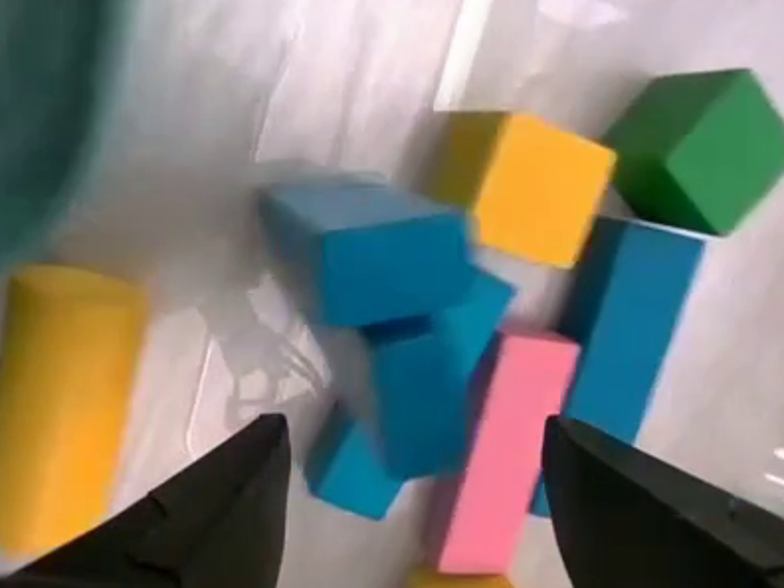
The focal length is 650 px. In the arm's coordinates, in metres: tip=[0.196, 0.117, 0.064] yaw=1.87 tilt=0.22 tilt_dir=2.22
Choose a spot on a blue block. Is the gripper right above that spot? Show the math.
Blue block: pixel (369, 242)
Where the gripper would land: (413, 443)
Error right in the image ≈ -0.009 m
Error up in the image ≈ 0.034 m
Image right, in the arm's axes = (cos(yaw), sin(yaw)) = (cos(1.87), sin(1.87)) = (-0.295, 0.956)
Image up, in the arm's axes = (-sin(yaw), cos(yaw)) = (-0.956, -0.295)
Move = error right · image right + error up · image up = -0.009 · (-0.295, 0.956) + 0.034 · (-0.956, -0.295) = (-0.030, -0.019) m
Target = tip + move = (0.196, 0.117) + (-0.030, -0.019) = (0.166, 0.098) m
Length of the move = √((-0.030)² + (-0.019)²) = 0.036 m
Lined up (within 0.02 m)? 0.036 ≥ 0.02, so no
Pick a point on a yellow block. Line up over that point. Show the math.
Yellow block: pixel (74, 311)
Where the gripper would land: (413, 443)
Error right in the image ≈ -0.060 m
Error up in the image ≈ 0.014 m
Image right, in the arm's axes = (cos(yaw), sin(yaw)) = (cos(1.87), sin(1.87)) = (-0.295, 0.956)
Image up, in the arm's axes = (-sin(yaw), cos(yaw)) = (-0.956, -0.295)
Move = error right · image right + error up · image up = -0.060 · (-0.295, 0.956) + 0.014 · (-0.956, -0.295) = (0.004, -0.061) m
Target = tip + move = (0.196, 0.117) + (0.004, -0.061) = (0.200, 0.056) m
Length of the move = √(0.004² + (-0.061)²) = 0.061 m
Already lined up (within 0.02 m)? 0.061 ≥ 0.02, so no
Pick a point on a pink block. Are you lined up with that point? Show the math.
Pink block: pixel (484, 499)
Where the gripper would land: (413, 443)
Error right in the image ≈ 0.042 m
Error up in the image ≈ -0.052 m
Image right, in the arm's axes = (cos(yaw), sin(yaw)) = (cos(1.87), sin(1.87)) = (-0.295, 0.956)
Image up, in the arm's axes = (-sin(yaw), cos(yaw)) = (-0.956, -0.295)
Move = error right · image right + error up · image up = 0.042 · (-0.295, 0.956) + (-0.052) · (-0.956, -0.295) = (0.037, 0.055) m
Target = tip + move = (0.196, 0.117) + (0.037, 0.055) = (0.233, 0.172) m
Length of the move = √(0.037² + 0.055²) = 0.066 m
Lined up (within 0.02 m)? 0.066 ≥ 0.02, so no
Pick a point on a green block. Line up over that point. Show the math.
Green block: pixel (703, 143)
Where the gripper would land: (413, 443)
Error right in the image ≈ 0.084 m
Error up in the image ≈ 0.048 m
Image right, in the arm's axes = (cos(yaw), sin(yaw)) = (cos(1.87), sin(1.87)) = (-0.295, 0.956)
Image up, in the arm's axes = (-sin(yaw), cos(yaw)) = (-0.956, -0.295)
Move = error right · image right + error up · image up = 0.084 · (-0.295, 0.956) + 0.048 · (-0.956, -0.295) = (-0.071, 0.066) m
Target = tip + move = (0.196, 0.117) + (-0.071, 0.066) = (0.125, 0.183) m
Length of the move = √((-0.071)² + 0.066²) = 0.097 m
Already lined up (within 0.02 m)? 0.097 ≥ 0.02, so no
